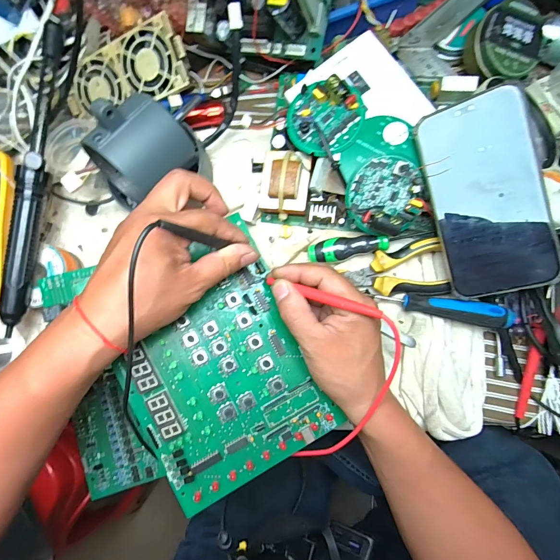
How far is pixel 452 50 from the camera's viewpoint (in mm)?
365

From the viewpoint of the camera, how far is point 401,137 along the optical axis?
1.059 ft

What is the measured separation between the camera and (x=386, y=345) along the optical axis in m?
0.337

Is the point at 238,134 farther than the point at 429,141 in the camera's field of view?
Yes

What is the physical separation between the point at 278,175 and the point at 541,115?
9.94 inches

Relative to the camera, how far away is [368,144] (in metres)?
0.324

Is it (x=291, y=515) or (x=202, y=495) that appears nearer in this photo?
(x=202, y=495)

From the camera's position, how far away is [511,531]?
279mm

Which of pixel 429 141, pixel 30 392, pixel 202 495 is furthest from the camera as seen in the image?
pixel 429 141

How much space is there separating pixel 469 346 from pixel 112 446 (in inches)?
14.41

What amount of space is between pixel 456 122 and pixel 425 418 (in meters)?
0.263

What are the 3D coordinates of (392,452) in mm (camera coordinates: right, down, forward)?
(91, 142, 274)

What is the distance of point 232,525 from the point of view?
433 mm

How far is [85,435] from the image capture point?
32.5 centimetres

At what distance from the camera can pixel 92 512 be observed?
0.871 metres

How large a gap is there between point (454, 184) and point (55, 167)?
16.49 inches

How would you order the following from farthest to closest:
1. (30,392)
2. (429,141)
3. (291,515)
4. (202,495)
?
(291,515) → (429,141) → (202,495) → (30,392)

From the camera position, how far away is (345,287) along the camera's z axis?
0.276 meters

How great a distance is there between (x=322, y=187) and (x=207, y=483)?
0.939ft

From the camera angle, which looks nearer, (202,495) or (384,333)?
(202,495)

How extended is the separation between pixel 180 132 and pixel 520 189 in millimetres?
293

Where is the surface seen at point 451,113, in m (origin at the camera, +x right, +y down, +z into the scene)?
(0.140, -0.136, 0.297)

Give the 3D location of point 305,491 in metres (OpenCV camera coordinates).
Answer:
(0.034, 0.287, 0.447)
